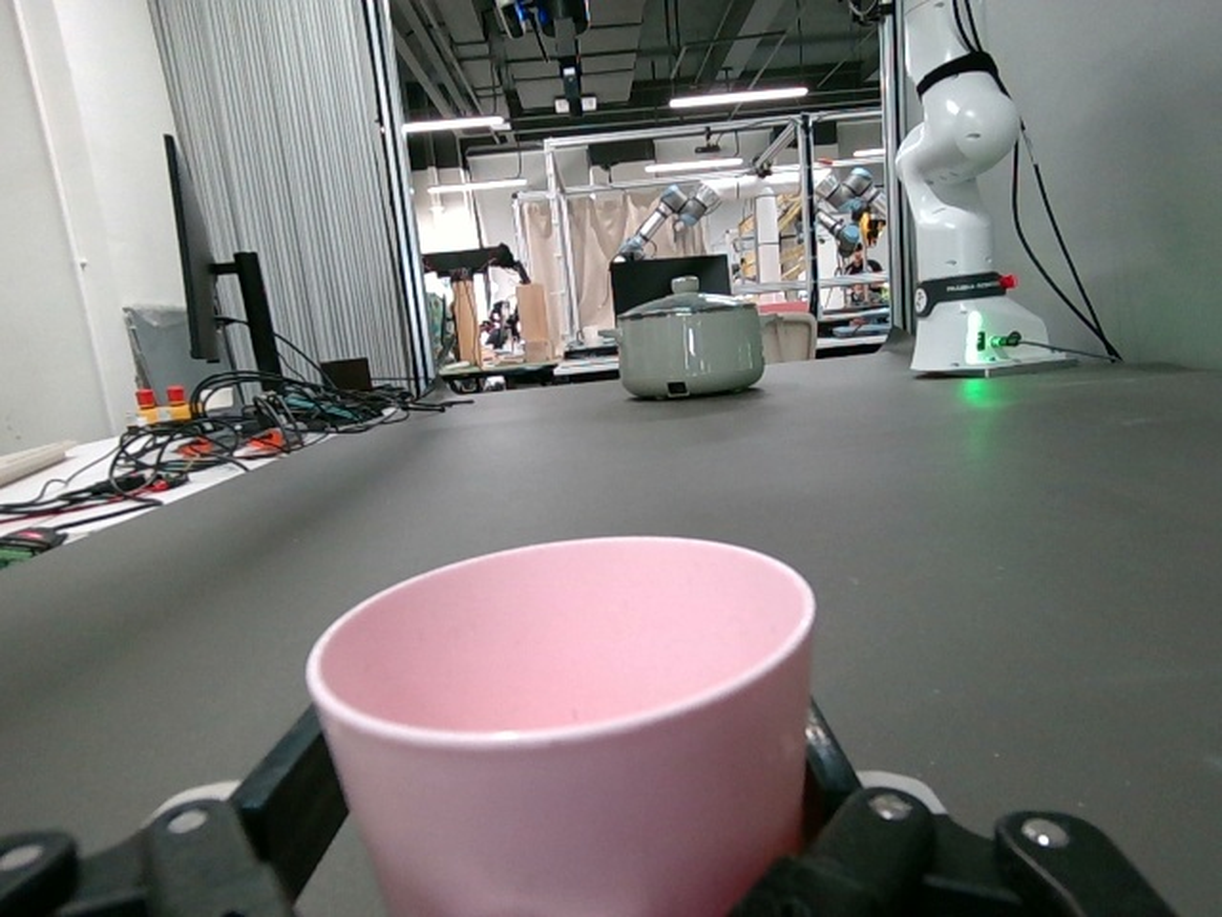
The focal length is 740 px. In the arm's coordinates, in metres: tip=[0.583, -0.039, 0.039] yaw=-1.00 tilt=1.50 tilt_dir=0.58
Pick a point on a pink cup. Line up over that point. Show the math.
Pink cup: at (558, 740)
Where the gripper would land: (570, 746)
Offset right in the picture ≈ 0.008 m
Offset up in the picture ≈ -0.067 m
Picture right, in the arm's axes = (cos(yaw), sin(yaw)) = (cos(-1.00), sin(-1.00)) = (0.540, -0.841)
Picture up, in the arm's axes = (-sin(yaw), cos(yaw)) = (0.841, 0.540)
Move = offset right × picture right + offset up × picture up = 0.008 × (0.540, -0.841) + (-0.067) × (0.841, 0.540) = (-0.052, -0.043) m
New position = tip + move = (0.583, -0.039) + (-0.052, -0.043) = (0.531, -0.082) m
Length of the move = √((-0.052)² + (-0.043)²) = 0.067 m
Lined up before moving (within 0.02 m)? 0.067 ≥ 0.02, so no
